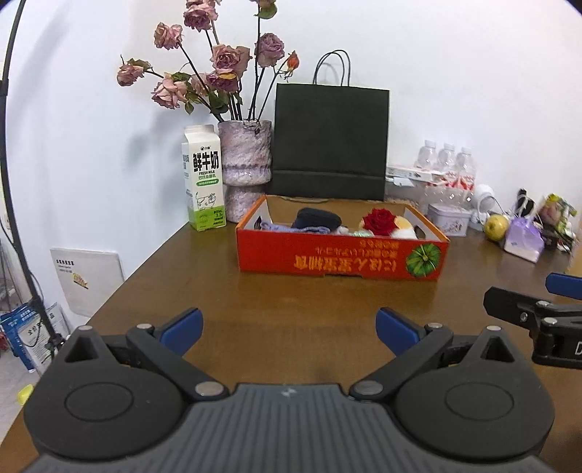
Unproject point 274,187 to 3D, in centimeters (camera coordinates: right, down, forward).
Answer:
(-3.4, -12.6, 60.5)

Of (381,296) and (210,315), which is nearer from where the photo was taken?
(210,315)

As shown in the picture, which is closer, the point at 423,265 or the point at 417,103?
the point at 423,265

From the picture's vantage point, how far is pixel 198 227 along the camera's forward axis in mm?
585

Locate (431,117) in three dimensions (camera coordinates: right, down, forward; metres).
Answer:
(0.390, -0.345, 0.615)

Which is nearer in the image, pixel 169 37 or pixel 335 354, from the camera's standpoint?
pixel 335 354

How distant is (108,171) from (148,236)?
26.1 cm

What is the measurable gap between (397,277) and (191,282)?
317 millimetres

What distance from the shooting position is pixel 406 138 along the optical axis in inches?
25.45

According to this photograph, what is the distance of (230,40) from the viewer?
56.4 centimetres

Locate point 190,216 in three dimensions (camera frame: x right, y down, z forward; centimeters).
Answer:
(-23.2, -6.1, 60.7)

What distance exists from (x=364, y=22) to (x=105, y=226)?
1.027 m

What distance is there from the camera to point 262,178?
1.956 ft

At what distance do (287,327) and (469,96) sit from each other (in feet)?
2.581

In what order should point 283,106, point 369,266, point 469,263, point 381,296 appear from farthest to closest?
point 283,106 > point 469,263 > point 369,266 > point 381,296

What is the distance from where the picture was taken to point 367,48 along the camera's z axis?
0.557 meters

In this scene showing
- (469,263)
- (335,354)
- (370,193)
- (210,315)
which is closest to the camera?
(335,354)

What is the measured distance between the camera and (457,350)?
0.079 metres

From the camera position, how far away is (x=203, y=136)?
538 mm

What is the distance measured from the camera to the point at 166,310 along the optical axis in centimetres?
32.2

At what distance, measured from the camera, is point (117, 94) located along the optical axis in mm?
617

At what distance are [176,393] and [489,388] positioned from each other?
79 millimetres

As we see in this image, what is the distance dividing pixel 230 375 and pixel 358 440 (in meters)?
0.223
